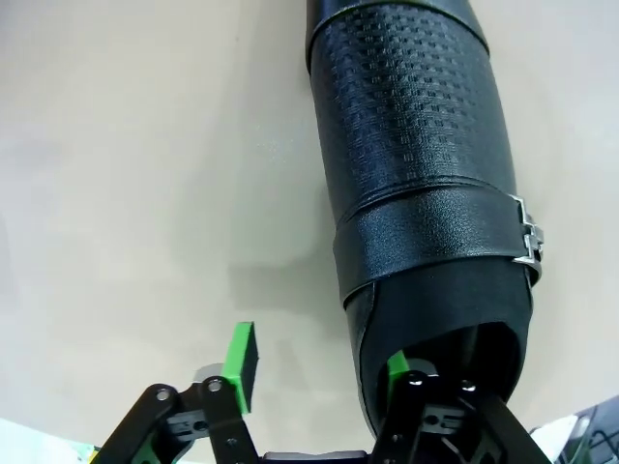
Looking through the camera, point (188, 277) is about 7.8 inches away.
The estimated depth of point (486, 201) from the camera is 3.8 inches.
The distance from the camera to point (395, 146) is 4.1 inches.
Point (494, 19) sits 5.6 inches from the camera.
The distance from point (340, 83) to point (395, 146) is 1.3 inches.
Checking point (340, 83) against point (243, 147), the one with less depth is point (340, 83).
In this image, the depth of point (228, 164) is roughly 6.9 inches.
